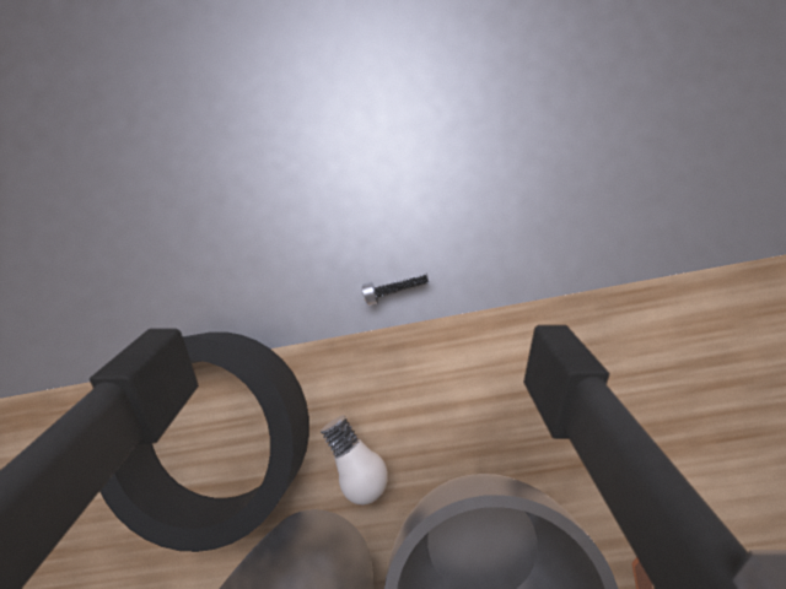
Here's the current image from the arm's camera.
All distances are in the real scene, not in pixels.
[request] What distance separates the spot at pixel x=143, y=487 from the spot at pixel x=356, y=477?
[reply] 10.5 cm
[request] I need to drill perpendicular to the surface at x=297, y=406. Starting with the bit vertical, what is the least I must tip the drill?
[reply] 90°
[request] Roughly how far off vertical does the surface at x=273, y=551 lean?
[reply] 5°
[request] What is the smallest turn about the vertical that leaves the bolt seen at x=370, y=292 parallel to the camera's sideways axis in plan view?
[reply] 15°
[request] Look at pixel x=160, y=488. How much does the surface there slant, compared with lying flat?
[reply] 90°
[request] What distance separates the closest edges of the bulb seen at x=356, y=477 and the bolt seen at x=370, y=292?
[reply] 5.3 cm
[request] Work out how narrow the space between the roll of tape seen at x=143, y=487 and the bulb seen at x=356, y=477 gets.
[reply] 0.9 cm
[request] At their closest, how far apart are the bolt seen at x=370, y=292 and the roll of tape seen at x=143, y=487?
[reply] 5.2 cm
